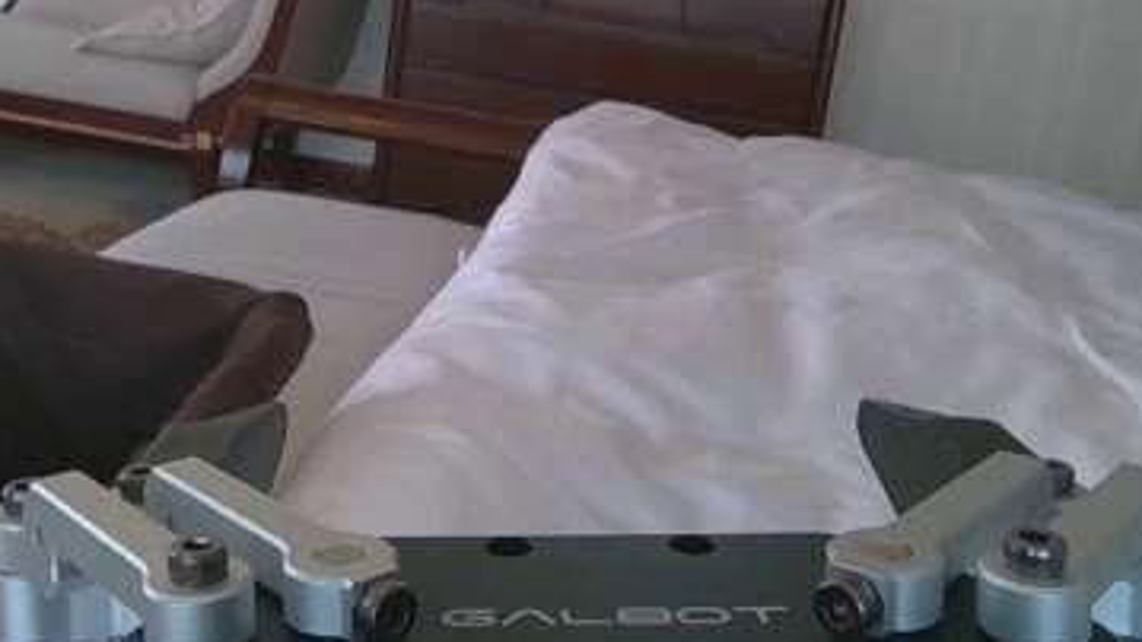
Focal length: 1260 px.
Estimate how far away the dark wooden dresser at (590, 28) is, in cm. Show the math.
Actual size ≈ 111.9 cm
Edge pixels: (398, 0), (832, 64)
Apparent size = √((832 − 398)² + (64 − 0)²) = 439 px
Depth = focal length × actual size / apparent size = 1260 × 111.9 / 439 = 321.2 cm
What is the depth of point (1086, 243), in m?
1.31
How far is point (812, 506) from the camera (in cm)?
58.5
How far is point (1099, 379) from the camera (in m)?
0.83
